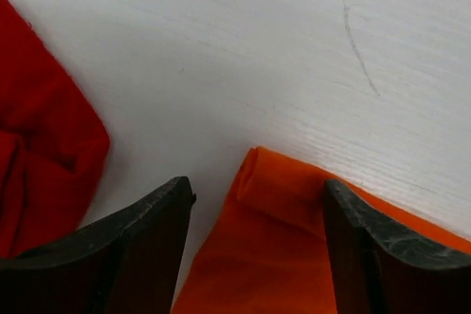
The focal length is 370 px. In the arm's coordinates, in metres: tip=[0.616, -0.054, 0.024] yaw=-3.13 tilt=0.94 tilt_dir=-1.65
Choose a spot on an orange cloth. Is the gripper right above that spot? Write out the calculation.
Orange cloth: at (253, 306)
Going straight down, the gripper lands at: (255, 185)
Error right in the picture ≈ -0.001 m
Error up in the picture ≈ -0.051 m
Picture right, in the arm's axes = (cos(yaw), sin(yaw)) = (cos(-3.13), sin(-3.13)) = (-1.000, -0.012)
Picture up, in the arm's axes = (-sin(yaw), cos(yaw)) = (0.012, -1.000)
Move = error right × picture right + error up × picture up = -0.001 × (-1.000, -0.012) + (-0.051) × (0.012, -1.000) = (0.000, 0.051) m
Target = tip + move = (0.616, -0.054) + (0.000, 0.051) = (0.616, -0.003) m
Length of the move = √(0.000² + 0.051²) = 0.051 m
Lined up (within 0.02 m)? 0.051 ≥ 0.02, so no
